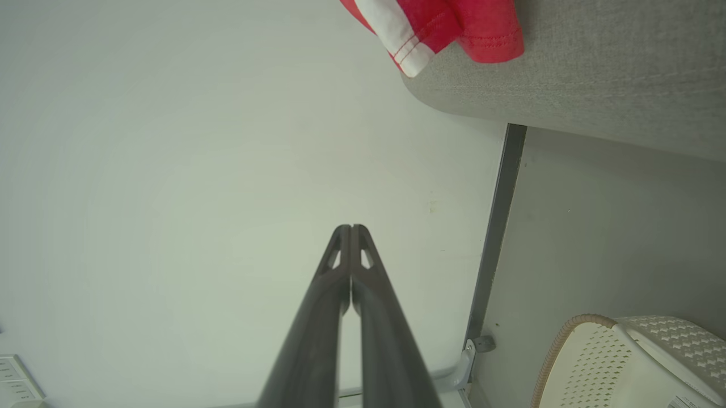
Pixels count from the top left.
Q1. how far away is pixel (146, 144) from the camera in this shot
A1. 51.4 centimetres

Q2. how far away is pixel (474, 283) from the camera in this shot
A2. 80.2 centimetres

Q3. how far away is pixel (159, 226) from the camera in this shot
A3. 59.0 centimetres

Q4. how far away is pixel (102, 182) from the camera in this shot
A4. 53.1 centimetres

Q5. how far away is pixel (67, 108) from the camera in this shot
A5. 46.5 centimetres

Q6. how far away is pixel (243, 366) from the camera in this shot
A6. 81.7 centimetres

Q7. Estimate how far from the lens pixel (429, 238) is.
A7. 70.9 centimetres

